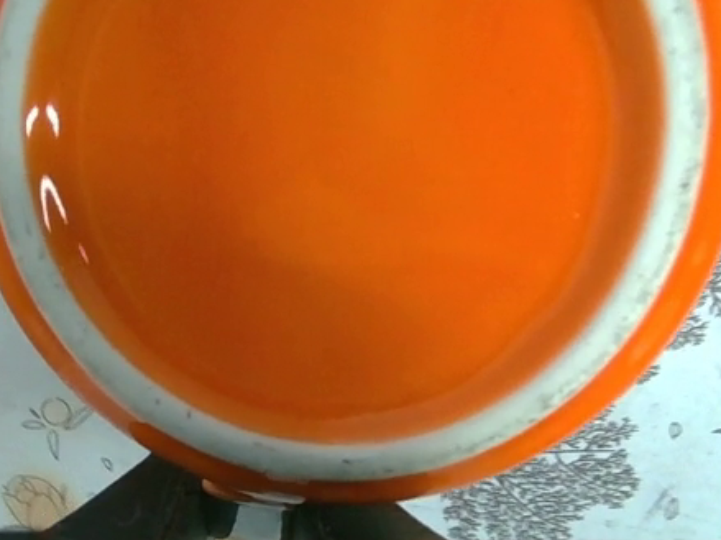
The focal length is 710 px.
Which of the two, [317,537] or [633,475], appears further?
[633,475]

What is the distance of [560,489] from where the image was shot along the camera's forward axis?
17.7 centimetres

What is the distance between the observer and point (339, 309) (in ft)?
0.307

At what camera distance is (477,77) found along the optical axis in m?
0.090

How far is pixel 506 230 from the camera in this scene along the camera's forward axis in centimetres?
9.3

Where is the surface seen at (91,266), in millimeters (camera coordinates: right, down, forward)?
(-36, -1, 92)

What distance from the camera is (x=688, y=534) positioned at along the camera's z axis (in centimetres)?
18.1

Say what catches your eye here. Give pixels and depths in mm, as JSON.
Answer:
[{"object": "orange mug", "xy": [349, 171], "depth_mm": 92}]

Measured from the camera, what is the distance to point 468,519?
179mm

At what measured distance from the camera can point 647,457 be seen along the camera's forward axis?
0.577 ft

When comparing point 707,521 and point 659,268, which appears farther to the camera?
point 707,521

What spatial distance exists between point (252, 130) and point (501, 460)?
0.172ft

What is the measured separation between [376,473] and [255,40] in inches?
2.22

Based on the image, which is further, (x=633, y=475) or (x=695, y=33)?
(x=633, y=475)

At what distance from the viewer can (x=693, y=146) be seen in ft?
0.276

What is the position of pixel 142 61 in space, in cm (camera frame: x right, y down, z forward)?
(-2.8, -2.7, 8.9)

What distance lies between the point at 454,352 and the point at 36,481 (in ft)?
0.436
